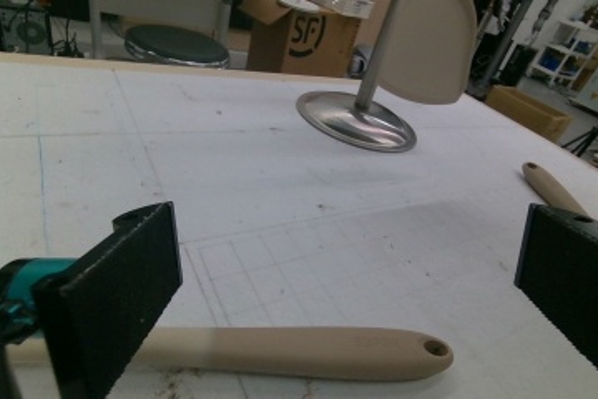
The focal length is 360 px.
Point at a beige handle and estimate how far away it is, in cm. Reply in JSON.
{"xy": [316, 353], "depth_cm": 15.9}
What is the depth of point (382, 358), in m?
0.166
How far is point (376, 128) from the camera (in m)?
0.405
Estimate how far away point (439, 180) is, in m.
0.364
